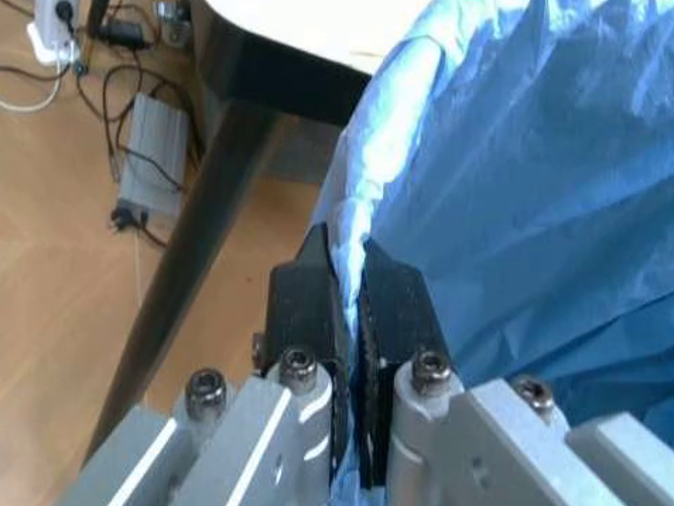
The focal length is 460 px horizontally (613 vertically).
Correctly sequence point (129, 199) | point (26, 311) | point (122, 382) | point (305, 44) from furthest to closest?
point (129, 199), point (26, 311), point (122, 382), point (305, 44)

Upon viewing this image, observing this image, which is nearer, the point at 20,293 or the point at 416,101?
the point at 416,101

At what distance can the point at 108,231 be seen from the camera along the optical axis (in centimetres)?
95.3

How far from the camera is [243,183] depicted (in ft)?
1.268

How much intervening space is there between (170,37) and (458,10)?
1279 millimetres

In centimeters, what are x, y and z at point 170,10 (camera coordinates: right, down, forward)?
(-45.7, -49.9, 122.0)

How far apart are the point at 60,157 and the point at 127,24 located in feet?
1.255

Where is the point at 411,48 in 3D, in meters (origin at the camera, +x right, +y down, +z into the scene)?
(0.024, -0.049, 0.147)

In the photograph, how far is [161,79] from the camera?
47.30 inches

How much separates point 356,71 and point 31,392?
78.3cm

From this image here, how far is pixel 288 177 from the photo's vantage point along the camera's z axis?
130.5cm

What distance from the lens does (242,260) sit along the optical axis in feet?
3.652

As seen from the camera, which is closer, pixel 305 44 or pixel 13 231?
pixel 305 44

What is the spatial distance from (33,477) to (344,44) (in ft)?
2.535

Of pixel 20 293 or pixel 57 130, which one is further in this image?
pixel 57 130

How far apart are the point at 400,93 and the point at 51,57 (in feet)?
3.826

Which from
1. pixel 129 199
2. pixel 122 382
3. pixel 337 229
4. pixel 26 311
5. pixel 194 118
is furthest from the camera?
pixel 194 118

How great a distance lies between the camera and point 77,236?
2.978 ft

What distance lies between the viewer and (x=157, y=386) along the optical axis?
874 mm

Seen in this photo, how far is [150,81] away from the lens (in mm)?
1184

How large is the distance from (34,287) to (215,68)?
0.780 m

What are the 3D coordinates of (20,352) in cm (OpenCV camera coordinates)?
(-56.3, 13.3, 76.9)

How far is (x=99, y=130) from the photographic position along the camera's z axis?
103.8 centimetres
